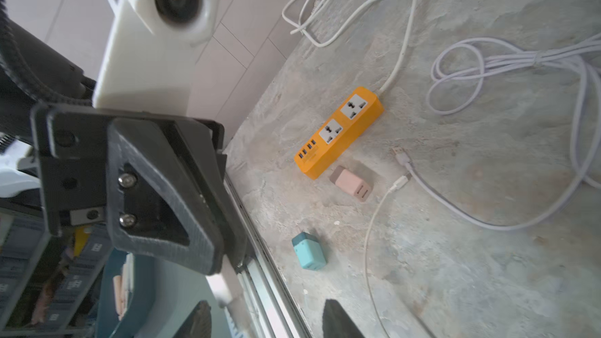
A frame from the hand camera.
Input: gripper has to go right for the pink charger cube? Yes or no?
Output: yes
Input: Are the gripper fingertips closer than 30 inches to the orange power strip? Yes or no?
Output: yes
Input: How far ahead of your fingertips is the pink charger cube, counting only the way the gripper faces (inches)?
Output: about 8.7 inches
